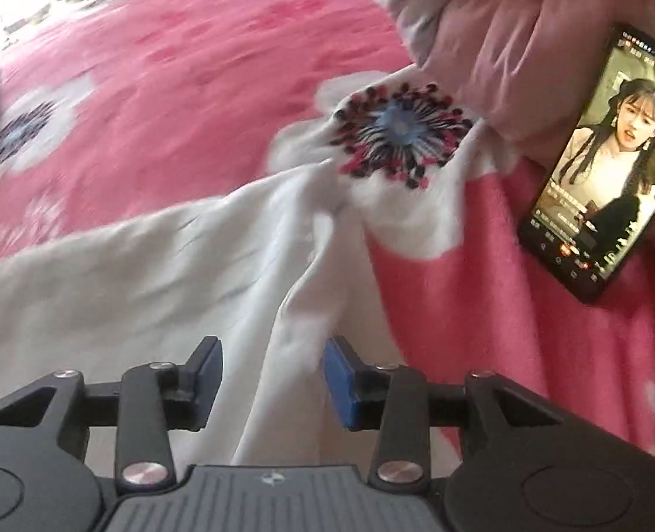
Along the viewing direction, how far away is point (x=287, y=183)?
I'd say 30.7 cm.

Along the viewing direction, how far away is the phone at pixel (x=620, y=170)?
I'd say 20.8 cm.

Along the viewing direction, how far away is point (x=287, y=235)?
I'd say 27.9 cm.

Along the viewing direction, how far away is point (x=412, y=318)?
I'd say 27.1 cm.

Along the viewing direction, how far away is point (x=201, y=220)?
I'd say 29.8 cm.

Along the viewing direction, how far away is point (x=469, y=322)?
I'd say 26.4 cm.

